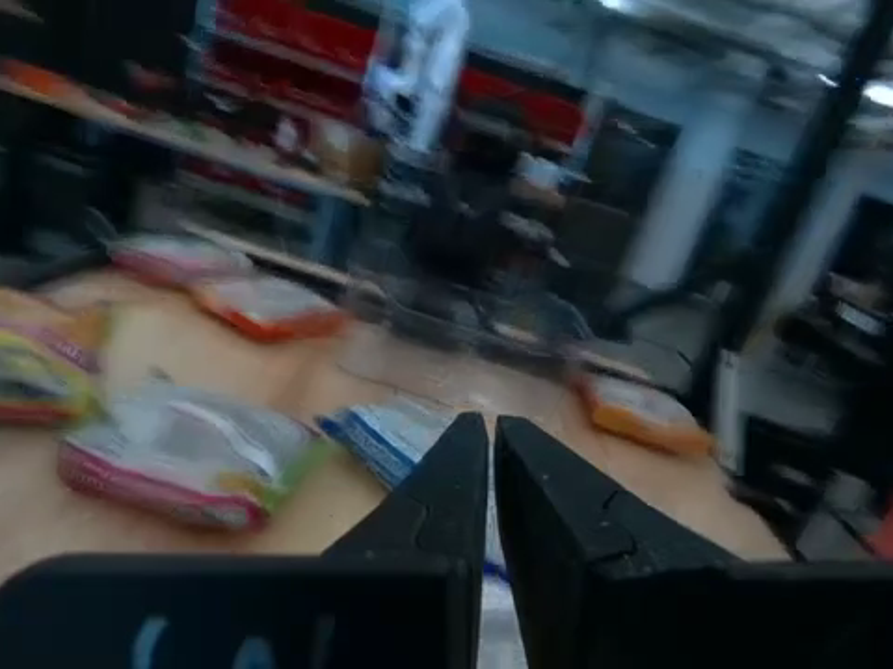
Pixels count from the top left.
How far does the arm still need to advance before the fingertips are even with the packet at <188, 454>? 20.1 centimeters
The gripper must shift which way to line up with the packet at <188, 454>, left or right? left
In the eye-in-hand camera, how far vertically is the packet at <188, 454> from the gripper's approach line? 12.2 centimeters down
